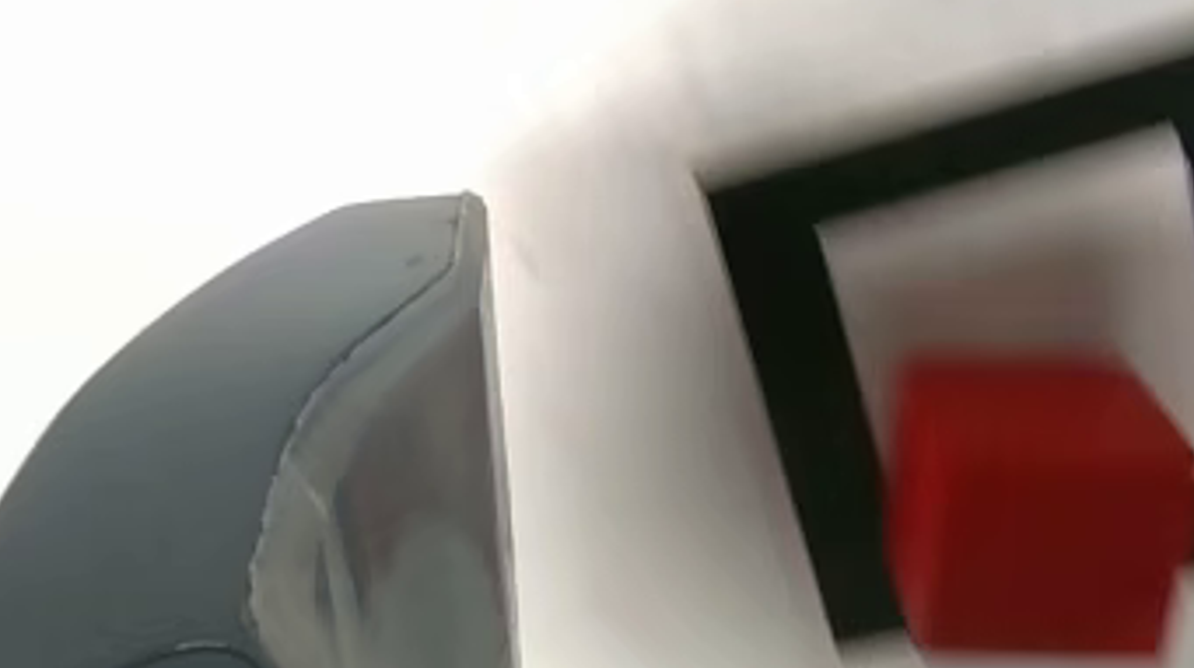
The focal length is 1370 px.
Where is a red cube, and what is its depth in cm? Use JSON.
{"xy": [1048, 501], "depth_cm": 21.4}
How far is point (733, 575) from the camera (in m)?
0.272
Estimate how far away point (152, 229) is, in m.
0.256
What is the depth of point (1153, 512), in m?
0.212
